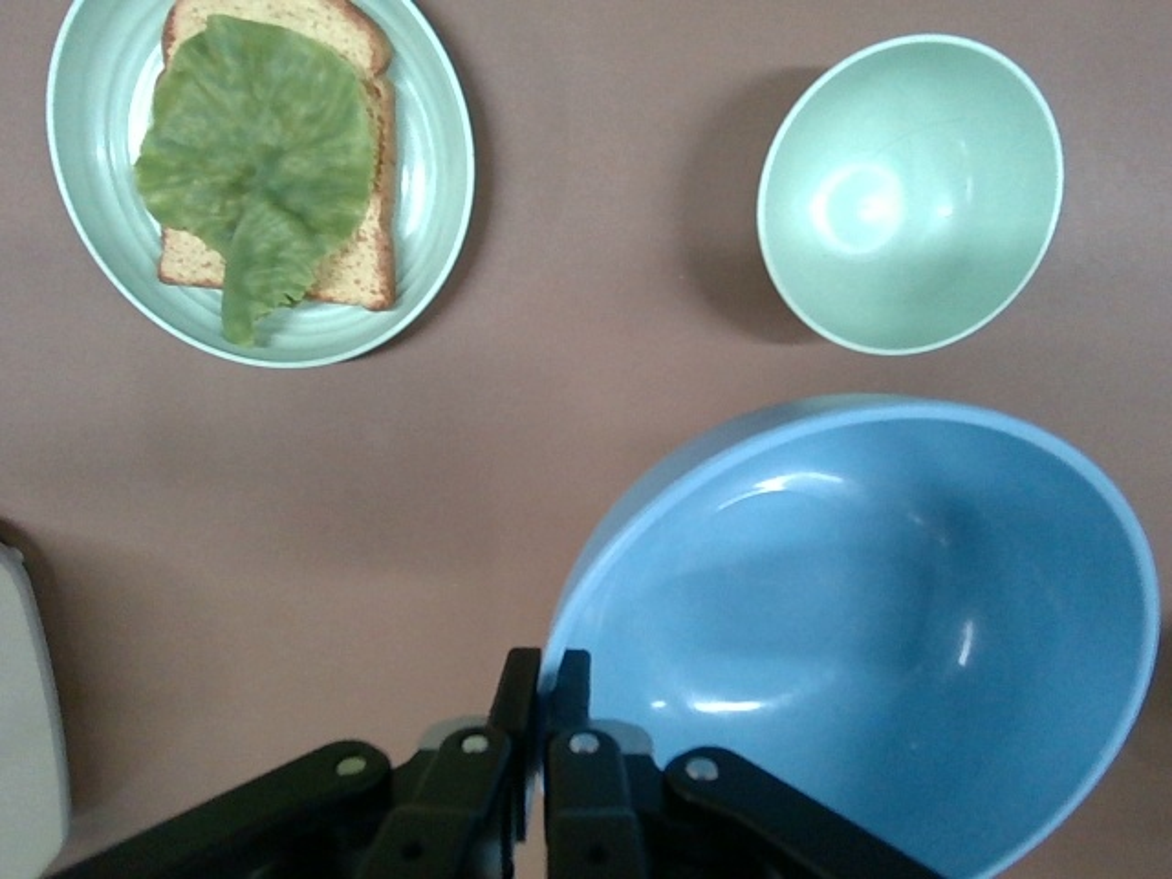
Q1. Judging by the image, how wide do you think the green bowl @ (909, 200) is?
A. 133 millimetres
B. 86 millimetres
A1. A

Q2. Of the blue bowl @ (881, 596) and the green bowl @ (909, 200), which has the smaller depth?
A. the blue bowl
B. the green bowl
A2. A

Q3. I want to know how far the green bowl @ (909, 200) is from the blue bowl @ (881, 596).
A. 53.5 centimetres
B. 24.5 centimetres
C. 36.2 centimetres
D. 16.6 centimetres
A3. B

